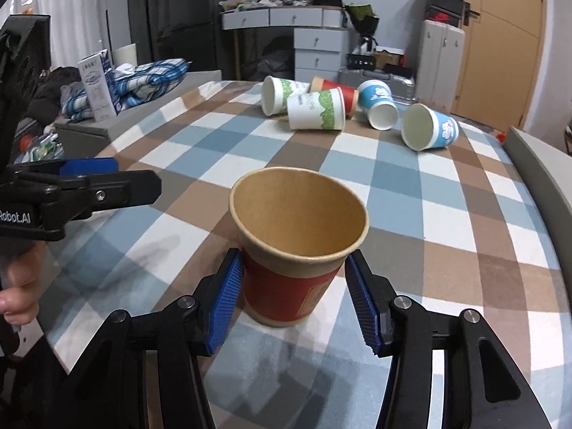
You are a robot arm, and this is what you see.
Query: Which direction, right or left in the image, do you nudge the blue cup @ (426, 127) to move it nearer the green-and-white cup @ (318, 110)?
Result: left
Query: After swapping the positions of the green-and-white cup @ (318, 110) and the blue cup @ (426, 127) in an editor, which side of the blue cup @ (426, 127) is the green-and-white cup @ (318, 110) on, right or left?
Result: right
